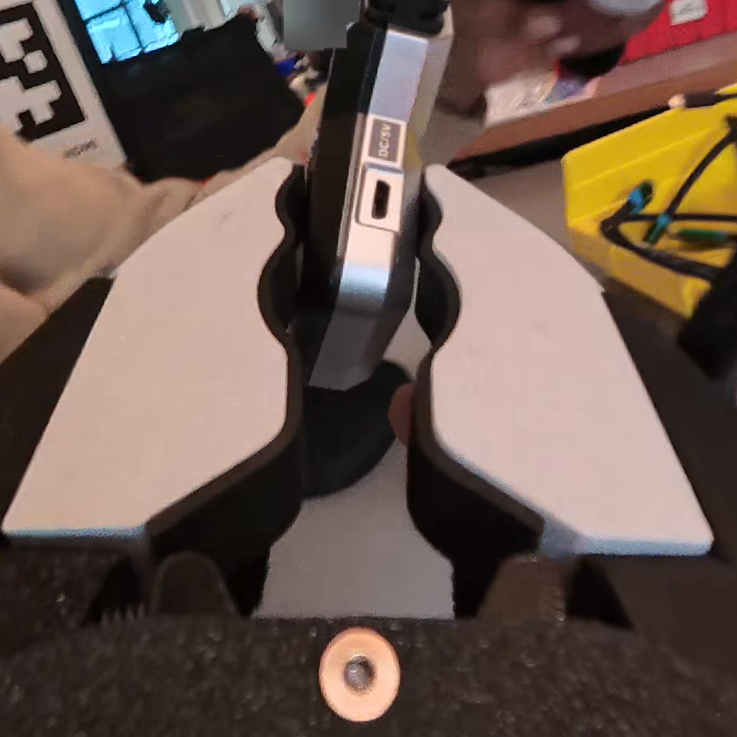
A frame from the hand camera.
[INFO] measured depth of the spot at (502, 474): 2.9 inches
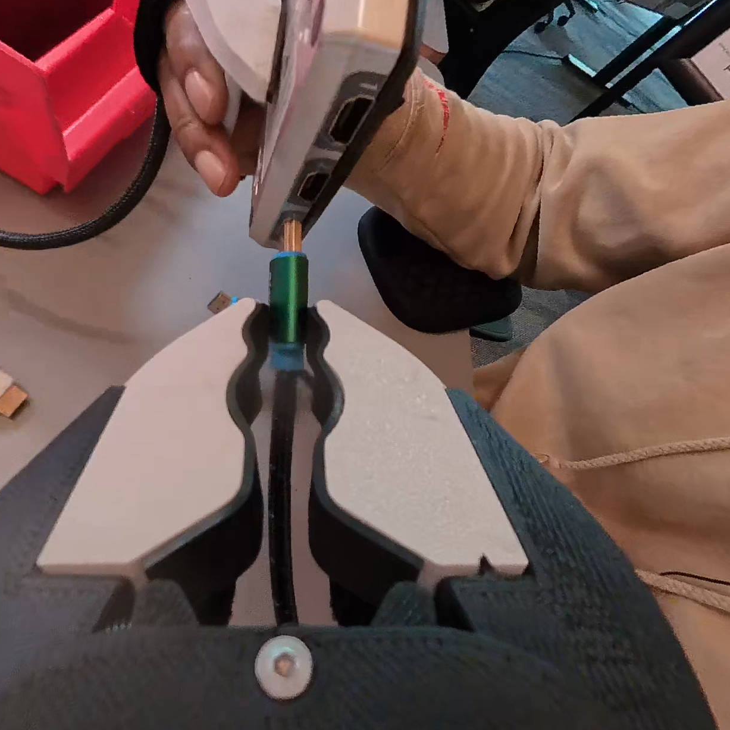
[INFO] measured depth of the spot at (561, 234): 15.5 inches
